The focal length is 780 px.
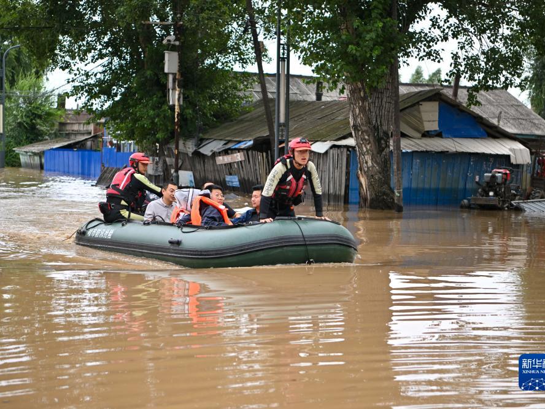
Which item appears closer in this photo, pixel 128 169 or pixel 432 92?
pixel 128 169

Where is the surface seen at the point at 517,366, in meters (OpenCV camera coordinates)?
(1.72, 1.14, 5.49)

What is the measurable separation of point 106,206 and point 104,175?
20977mm

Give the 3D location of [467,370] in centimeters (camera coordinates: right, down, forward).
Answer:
(134, 115, 539)

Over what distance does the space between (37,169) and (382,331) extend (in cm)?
4345

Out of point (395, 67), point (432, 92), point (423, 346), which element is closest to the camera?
point (423, 346)

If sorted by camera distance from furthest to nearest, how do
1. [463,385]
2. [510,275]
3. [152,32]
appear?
[152,32] → [510,275] → [463,385]

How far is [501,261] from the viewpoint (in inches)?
461

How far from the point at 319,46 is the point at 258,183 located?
8.48 meters

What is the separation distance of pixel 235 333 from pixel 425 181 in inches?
758

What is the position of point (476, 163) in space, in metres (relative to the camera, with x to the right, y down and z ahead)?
(6.67, -1.33, 25.53)

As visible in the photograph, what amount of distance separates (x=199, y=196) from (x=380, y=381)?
6.50 meters

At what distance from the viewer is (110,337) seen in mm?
6171

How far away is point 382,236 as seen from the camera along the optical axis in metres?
15.3

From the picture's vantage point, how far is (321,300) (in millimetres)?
7851

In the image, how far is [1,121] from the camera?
4499 centimetres

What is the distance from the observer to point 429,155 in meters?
24.7

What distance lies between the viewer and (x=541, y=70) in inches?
1587

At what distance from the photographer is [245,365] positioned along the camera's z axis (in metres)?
5.44

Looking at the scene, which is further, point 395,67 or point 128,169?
point 395,67

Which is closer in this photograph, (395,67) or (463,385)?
(463,385)

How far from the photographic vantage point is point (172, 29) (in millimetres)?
31536

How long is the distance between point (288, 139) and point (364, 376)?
16.6m
